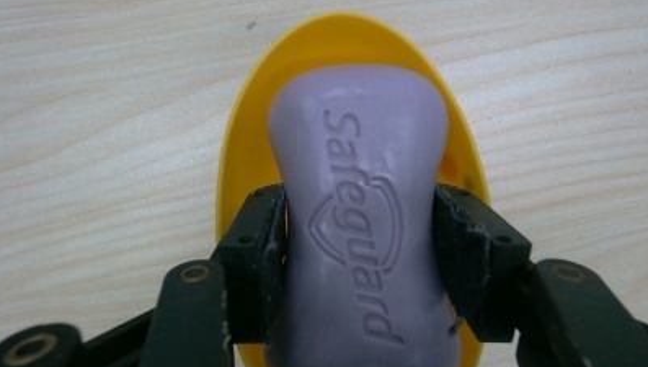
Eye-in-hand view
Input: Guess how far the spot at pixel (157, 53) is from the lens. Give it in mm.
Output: 159mm
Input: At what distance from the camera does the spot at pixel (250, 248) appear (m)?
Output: 0.072m
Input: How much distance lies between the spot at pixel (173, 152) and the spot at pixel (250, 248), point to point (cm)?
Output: 10.2cm
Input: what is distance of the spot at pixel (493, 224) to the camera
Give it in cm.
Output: 7.7cm
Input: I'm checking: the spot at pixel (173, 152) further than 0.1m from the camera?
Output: Yes
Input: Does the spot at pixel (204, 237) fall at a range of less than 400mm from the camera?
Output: Yes
